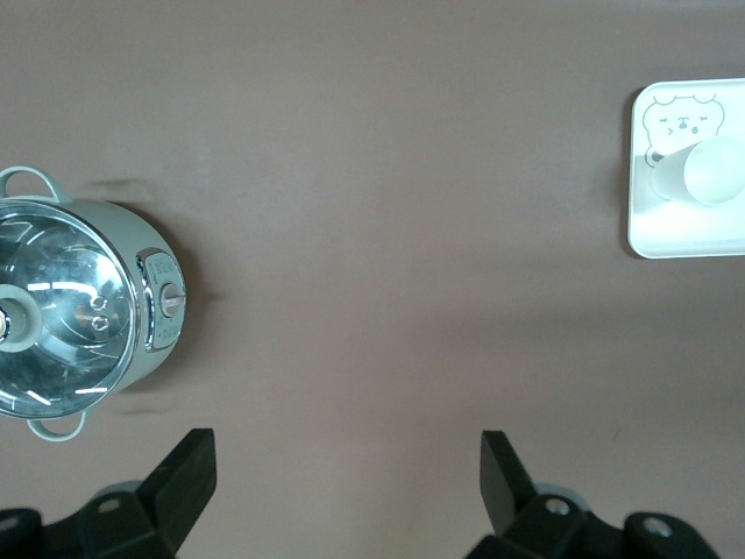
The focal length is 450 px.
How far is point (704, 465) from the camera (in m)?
0.637
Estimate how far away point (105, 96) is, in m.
0.581
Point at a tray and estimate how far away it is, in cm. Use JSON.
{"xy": [669, 239], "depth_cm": 58.8}
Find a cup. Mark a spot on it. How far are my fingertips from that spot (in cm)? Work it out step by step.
Where the fingertips would meet: pixel (347, 455), depth ≈ 16.4 cm
Cup: pixel (710, 174), depth ≈ 49.8 cm
Ahead = object depth − fingertip depth = 49.8 − 16.4 = 33.4 cm
Right of the fingertips ≈ 38.3 cm
Down from the fingertips ≈ -18.5 cm
Total distance = √(ahead² + right² + down²) = √(33.4² + 38.3² + (-18.5)²) = 54.1 cm
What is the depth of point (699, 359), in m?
0.616
